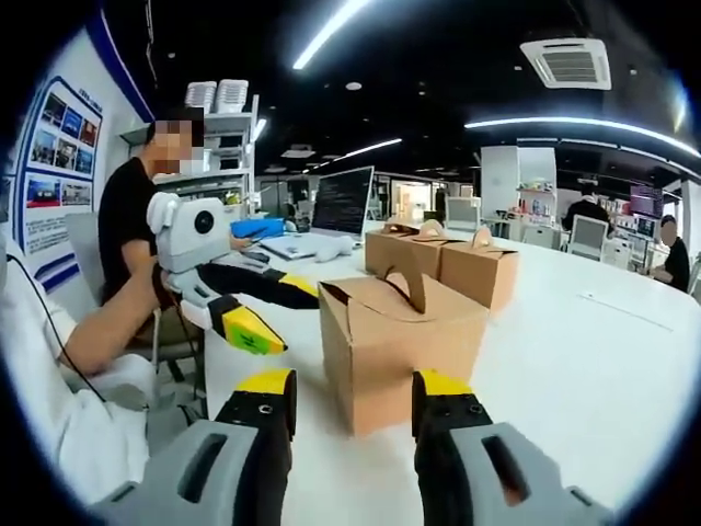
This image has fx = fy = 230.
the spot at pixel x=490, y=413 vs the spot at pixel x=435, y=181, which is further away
The spot at pixel x=435, y=181.
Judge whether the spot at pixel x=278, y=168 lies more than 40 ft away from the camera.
No.
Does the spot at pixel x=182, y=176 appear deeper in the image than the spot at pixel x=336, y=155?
No.
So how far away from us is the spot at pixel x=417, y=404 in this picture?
0.3 ft.
